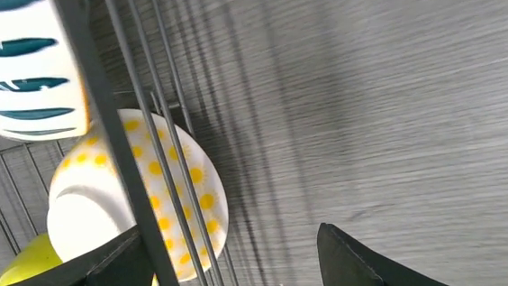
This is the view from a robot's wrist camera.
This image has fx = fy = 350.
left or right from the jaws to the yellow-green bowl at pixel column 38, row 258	Left.
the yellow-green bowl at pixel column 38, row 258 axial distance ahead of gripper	3.7 cm.
